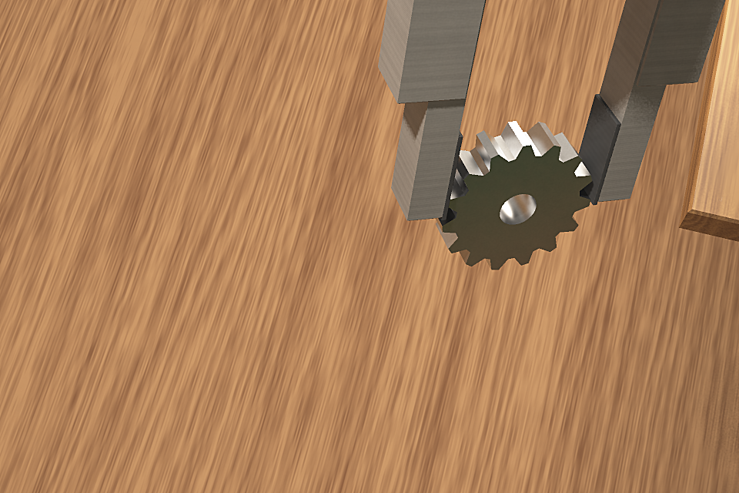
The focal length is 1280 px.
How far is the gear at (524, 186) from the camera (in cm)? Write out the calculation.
True span ~ 5.5 cm
Edge pixels: (439, 231), (580, 158)
Span in pixels = sqrt((580 - 439)**2 + (231 - 158)**2) = 159 px
Distance = focal length * true span / span in pixels = 1280 * 5.5 / 159 = 44.3 cm
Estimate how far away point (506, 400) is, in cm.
170.0
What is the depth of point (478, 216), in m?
0.446
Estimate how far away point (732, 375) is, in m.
1.714
